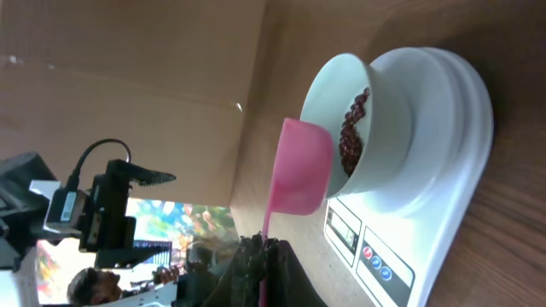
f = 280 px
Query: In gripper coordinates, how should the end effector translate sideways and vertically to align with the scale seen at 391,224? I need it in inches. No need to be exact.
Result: It's 4 in to the right and 3 in down.
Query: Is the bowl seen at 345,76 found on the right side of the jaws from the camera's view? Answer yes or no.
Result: Yes
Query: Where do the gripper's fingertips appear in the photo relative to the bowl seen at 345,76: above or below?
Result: In the photo, the gripper's fingertips are below the bowl seen at 345,76.
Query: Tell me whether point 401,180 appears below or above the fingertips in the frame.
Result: In the frame, point 401,180 is above the fingertips.
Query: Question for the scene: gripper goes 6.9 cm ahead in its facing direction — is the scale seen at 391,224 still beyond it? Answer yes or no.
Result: Yes
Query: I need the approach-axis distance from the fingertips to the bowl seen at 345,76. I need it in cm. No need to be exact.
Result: Around 18 cm to go.
